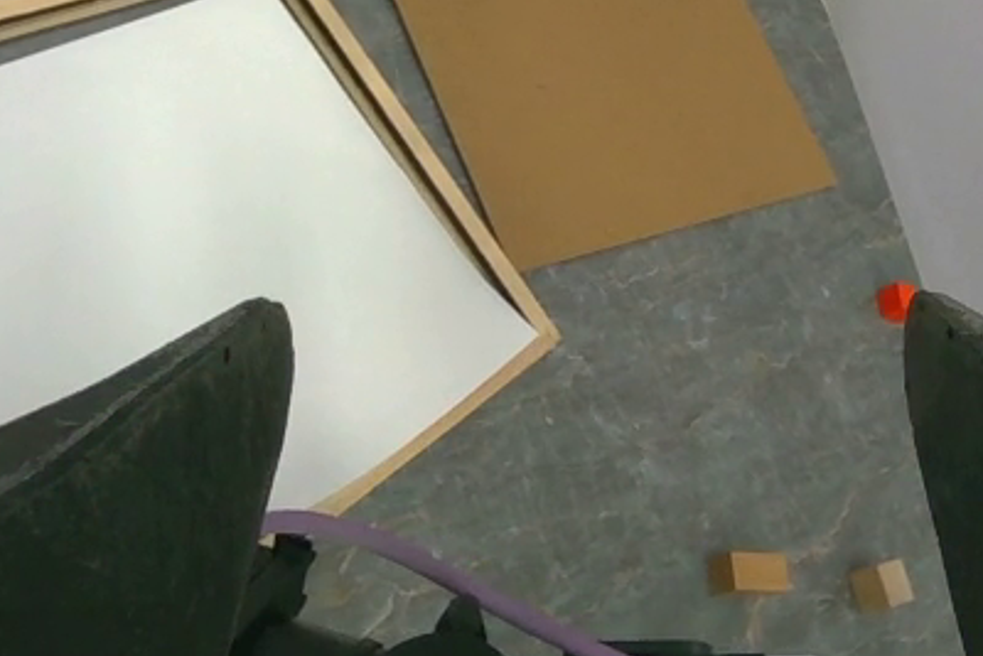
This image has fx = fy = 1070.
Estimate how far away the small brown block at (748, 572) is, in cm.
73.1
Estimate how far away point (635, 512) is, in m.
0.698
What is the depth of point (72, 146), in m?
0.578
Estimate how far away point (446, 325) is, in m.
0.673
